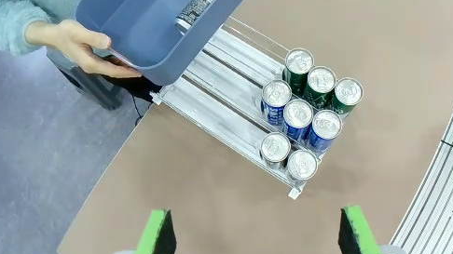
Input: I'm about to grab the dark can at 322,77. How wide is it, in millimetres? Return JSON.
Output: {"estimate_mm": 46}
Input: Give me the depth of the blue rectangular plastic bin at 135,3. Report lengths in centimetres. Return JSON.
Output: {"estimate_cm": 56.4}
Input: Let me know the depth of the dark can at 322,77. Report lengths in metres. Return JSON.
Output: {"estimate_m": 0.584}
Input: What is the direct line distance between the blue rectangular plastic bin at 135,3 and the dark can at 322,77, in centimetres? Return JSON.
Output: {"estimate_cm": 36.5}
